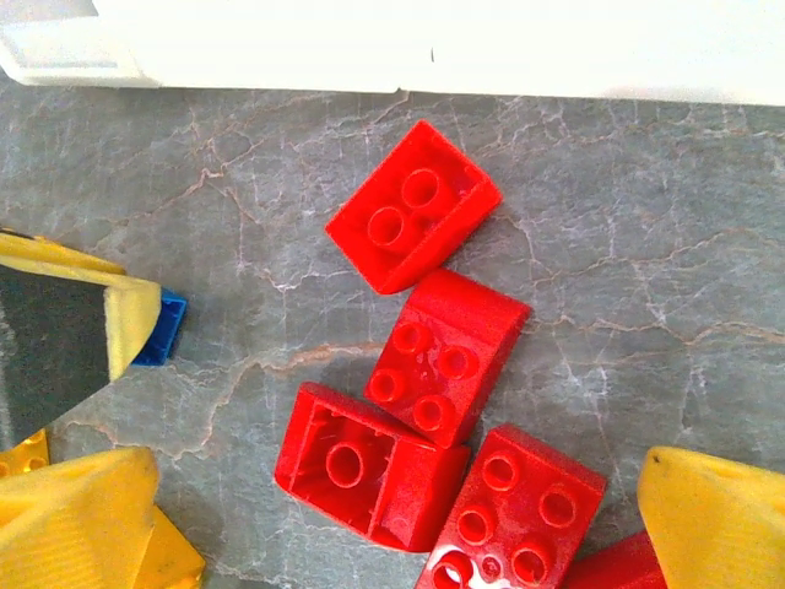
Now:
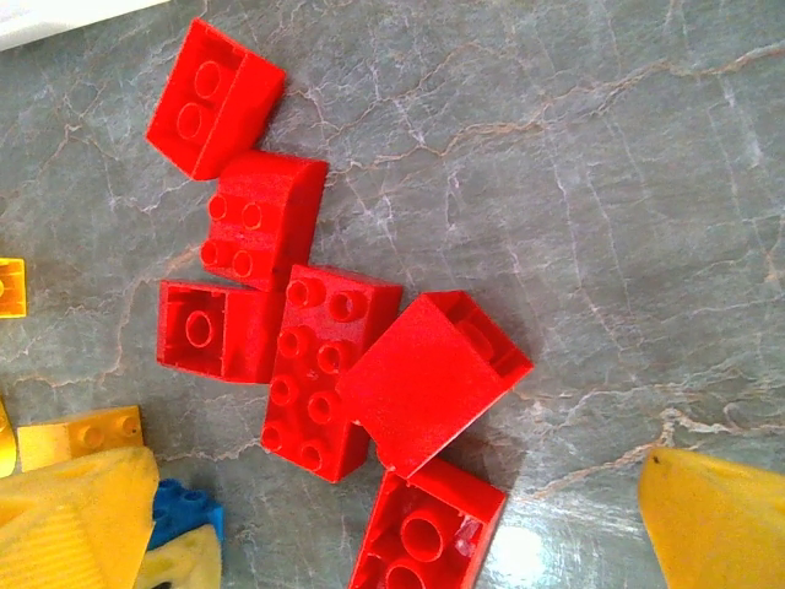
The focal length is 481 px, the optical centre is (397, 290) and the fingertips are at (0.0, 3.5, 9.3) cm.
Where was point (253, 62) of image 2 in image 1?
[487, 188]
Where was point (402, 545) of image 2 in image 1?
out of view
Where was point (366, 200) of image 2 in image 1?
[574, 364]
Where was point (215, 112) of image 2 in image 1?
[426, 228]
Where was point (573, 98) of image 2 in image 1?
out of view
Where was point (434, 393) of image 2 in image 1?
out of view
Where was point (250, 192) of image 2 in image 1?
[450, 329]
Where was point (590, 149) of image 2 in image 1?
out of view
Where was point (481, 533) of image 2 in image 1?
out of view
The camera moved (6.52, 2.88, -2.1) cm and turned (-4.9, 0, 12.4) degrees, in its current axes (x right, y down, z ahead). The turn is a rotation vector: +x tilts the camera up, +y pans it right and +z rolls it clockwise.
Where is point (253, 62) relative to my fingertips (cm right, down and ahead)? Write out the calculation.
In image 1: (487, 188)
Lens distortion: small
Corrected for the turn = (487, 188) rotated by (4.9, 0, -12.4) degrees = (460, 127)
Parallax in x = 460 - 253 = 207 px
Pixels from centre = 460 - 397 = 63 px
Depth = (focal length × move right - pixels from centre × move ahead) / parallax = (481 × 6.52 - 63 × (-2.1)) / 207 = (3136.12 - (-132.3)) / 207 = 3268.42 / 207 = 15.8 cm
Right of the camera = (x - centre x) × depth / focal length = (253 - 397) × 15.8 / 481 = -4.7 cm
Down from the camera = (y - centre y) × depth / focal length = (62 - 290) × 15.8 / 481 = -7.5 cm
Offset = (right, down, depth) - fingertips = (-4.7, -7.5, 15.8) - (0.0, 3.5, 9.3) = (-4.7, -11.0, 6.5) cm
Would closing now pinch that exact spot? no
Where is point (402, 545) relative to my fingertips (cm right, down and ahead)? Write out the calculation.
In image 1: out of view, so can't triangulate
Depth by eye ≈ 13.9 cm
Right of the camera = (x - centre x) × depth / focal length = (402 - 397) × 13.9 / 481 = 0.1 cm
Down from the camera = (y - centre y) × depth / focal length = (545 - 290) × 13.9 / 481 = 7.4 cm
Offset = (right, down, depth) - fingertips = (0.1, 7.4, 13.9) - (0.0, 3.5, 9.3) = (0.1, 3.9, 4.6) cm
Would closing now pinch that exact spot? no
